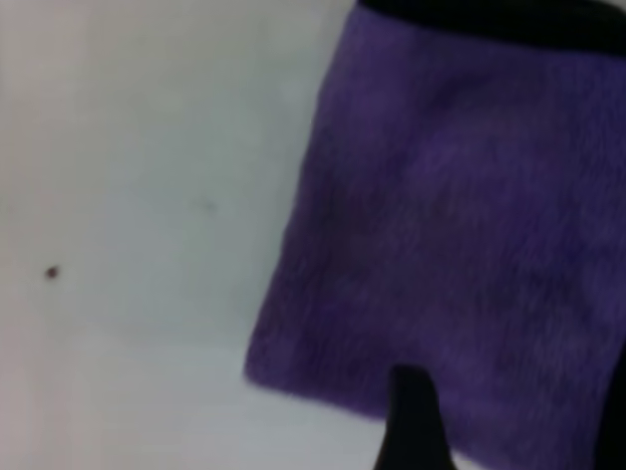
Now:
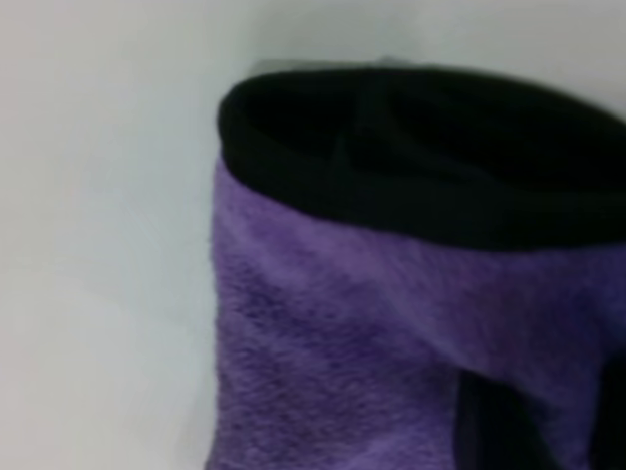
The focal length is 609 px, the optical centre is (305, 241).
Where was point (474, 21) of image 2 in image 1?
out of view
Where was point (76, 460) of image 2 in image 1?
[257, 409]
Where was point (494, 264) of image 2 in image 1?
out of view
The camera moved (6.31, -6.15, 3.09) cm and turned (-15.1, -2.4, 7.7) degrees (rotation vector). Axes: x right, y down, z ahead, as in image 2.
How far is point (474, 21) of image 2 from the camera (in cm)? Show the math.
In image 1: out of view, so can't triangulate
Depth by eye ≈ 11.0 cm
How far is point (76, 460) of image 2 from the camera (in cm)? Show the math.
In image 1: (257, 409)
Lens distortion: small
Without the rotation = (257, 409) rotated by (15.1, 2.4, -7.7) degrees = (295, 248)
Disparity in x = 295 − 76 = 219 px
Pixels from centre = 295 − 305 = -10 px
Depth = (focal length × move right − pixels from centre × move ahead) ÷ disparity = (609 × 6.31 − (-10) × 3.09) ÷ 219 = (3842.79 − (-30.9)) ÷ 219 = 3873.69 ÷ 219 = 17.7 cm
